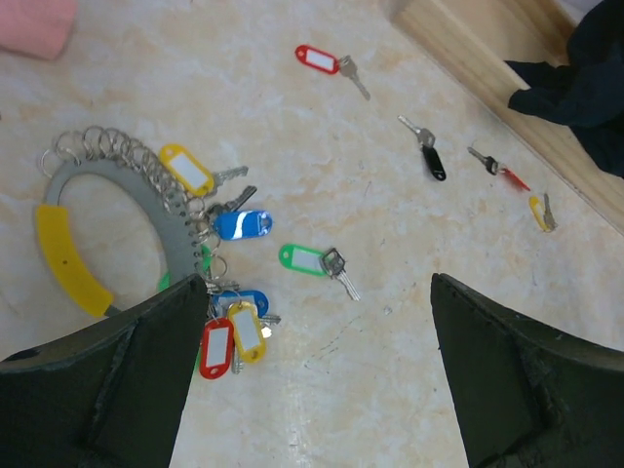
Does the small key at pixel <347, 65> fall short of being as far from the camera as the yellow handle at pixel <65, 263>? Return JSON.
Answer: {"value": "no"}
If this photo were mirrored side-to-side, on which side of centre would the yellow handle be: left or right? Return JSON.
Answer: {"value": "right"}
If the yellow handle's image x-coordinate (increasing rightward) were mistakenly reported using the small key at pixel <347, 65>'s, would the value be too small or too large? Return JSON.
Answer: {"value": "too large"}
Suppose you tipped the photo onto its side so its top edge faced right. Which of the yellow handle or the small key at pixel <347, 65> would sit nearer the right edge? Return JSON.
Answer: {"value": "the small key"}
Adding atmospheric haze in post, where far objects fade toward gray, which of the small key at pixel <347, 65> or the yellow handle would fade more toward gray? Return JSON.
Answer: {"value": "the small key"}
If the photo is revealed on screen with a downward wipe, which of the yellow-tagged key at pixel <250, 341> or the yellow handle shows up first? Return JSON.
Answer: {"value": "the yellow handle"}
